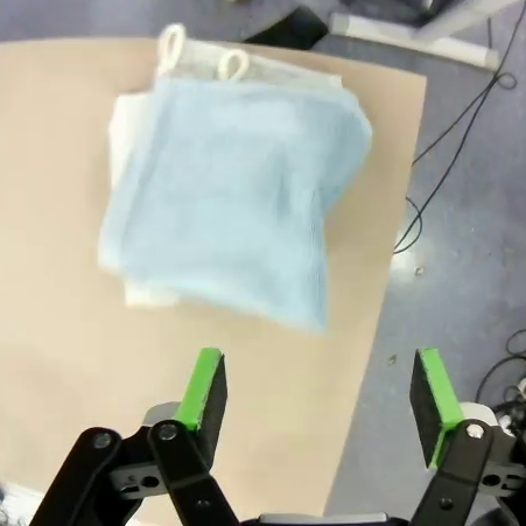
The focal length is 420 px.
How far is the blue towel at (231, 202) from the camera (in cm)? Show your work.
Actual size ≈ 15.4 cm
Edge pixels: (208, 300), (260, 84)
Size in pixels = sqrt((260 - 208)^2 + (300 - 84)^2) = 222 px
Depth = focal length * actual size / size in pixels = 420 * 15.4 / 222 = 29.1 cm
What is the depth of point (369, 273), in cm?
37.6
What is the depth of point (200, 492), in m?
0.08
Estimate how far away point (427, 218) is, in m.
1.28
